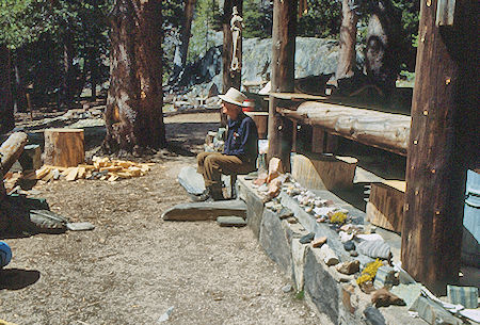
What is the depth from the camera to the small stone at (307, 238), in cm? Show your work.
Edges: (299, 241), (314, 234)
Real size across the view: about 14.5 cm
Size in pixels = sqrt((314 - 299)^2 + (241 - 234)^2) = 17 px
Focal length: about 460 px
Depth = focal length * real size / size in pixels = 460 * 14.5 / 17 = 392.4 cm
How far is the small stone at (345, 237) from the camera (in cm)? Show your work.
Edges: (338, 235), (353, 235)
Real size across the view: about 11.2 cm
Size in pixels = 353 - 338 = 15 px
Depth = focal length * real size / size in pixels = 460 * 11.2 / 15 = 343.5 cm
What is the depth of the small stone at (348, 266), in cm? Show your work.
Edges: (336, 269), (359, 266)
Real size across the view: about 16.3 cm
Size in pixels = sqrt((359 - 336)^2 + (269 - 266)^2) = 23 px
Depth = focal length * real size / size in pixels = 460 * 16.3 / 23 = 326.0 cm
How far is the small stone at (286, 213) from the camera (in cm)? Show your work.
Edges: (278, 213), (293, 213)
Real size across the view: about 15.3 cm
Size in pixels = 293 - 278 = 15 px
Depth = focal length * real size / size in pixels = 460 * 15.3 / 15 = 469.2 cm
